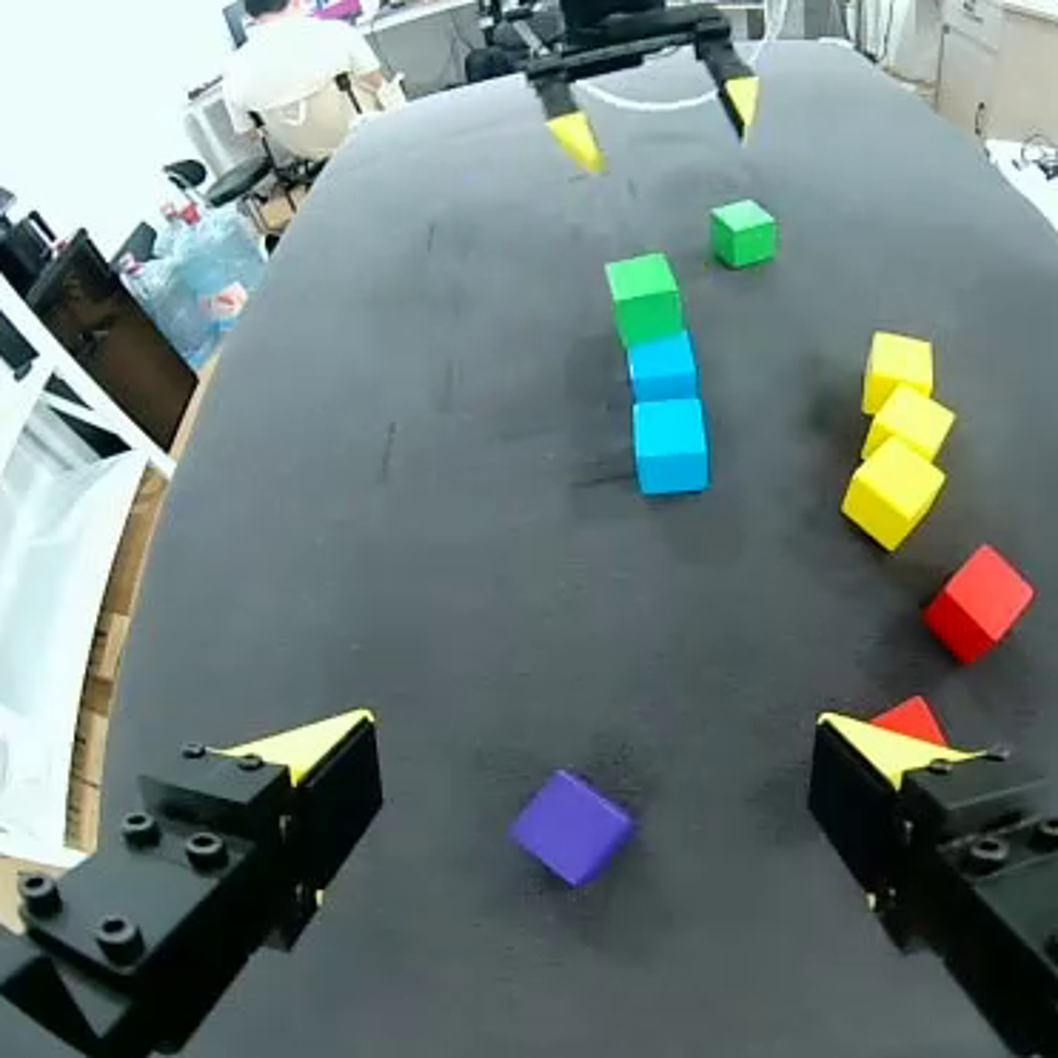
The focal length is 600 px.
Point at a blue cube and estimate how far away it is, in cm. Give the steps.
Location: (668, 426)
Edge pixels: (666, 400), (675, 491)
Size in the image = √((675 − 666)² + (491 − 400)²) = 91 px
Physical size ≈ 4.0 cm
Depth = focal length × physical size ÷ size in the image = 600 × 4.0 ÷ 91 = 26.4 cm
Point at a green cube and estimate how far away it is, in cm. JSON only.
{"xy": [643, 289], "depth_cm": 26.4}
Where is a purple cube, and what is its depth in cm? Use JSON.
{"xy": [568, 825], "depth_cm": 18.0}
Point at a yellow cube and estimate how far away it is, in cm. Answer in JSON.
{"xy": [891, 491], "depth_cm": 22.2}
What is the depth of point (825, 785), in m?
0.09
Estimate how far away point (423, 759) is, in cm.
22.7
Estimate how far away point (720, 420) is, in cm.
29.2
